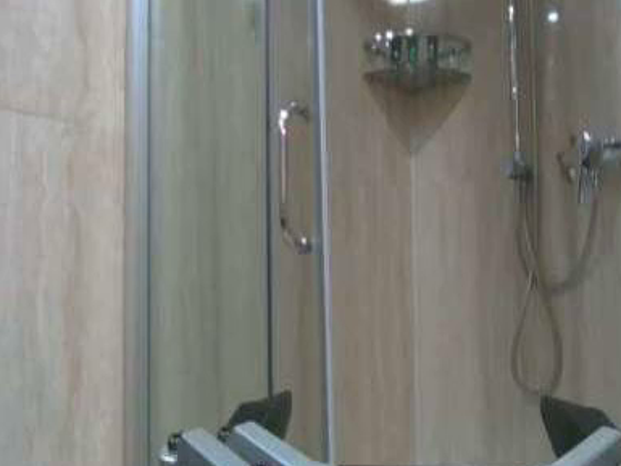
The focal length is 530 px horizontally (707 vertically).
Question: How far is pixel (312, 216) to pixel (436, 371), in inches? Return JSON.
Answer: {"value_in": 32.7}

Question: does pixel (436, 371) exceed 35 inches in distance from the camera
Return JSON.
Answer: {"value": true}

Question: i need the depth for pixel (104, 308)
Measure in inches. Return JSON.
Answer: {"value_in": 38.3}

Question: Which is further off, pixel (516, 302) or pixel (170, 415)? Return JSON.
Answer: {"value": "pixel (516, 302)"}

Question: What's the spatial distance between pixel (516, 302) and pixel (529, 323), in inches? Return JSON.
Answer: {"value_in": 2.0}

